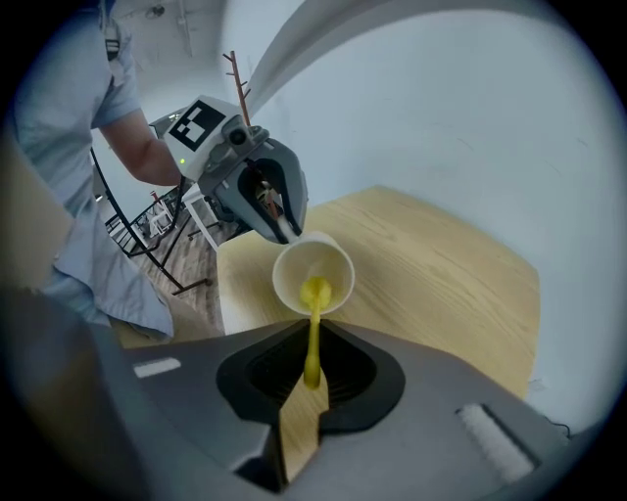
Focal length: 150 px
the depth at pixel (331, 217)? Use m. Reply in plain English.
The camera is separated from pixel (331, 217) by 0.405 m.

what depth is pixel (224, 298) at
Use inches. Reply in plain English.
In camera coordinates, pixel (224, 298) has a depth of 9.6 in.

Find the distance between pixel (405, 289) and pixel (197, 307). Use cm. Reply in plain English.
The estimated distance from pixel (197, 307) to pixel (405, 289) is 171.4 cm.

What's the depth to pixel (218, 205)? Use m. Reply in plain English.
From where the picture was taken, pixel (218, 205) is about 1.240 m away.

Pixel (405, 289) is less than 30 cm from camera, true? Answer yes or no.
yes

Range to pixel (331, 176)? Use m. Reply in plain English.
From the viewpoint of this photo, pixel (331, 176) is 0.800 m away.

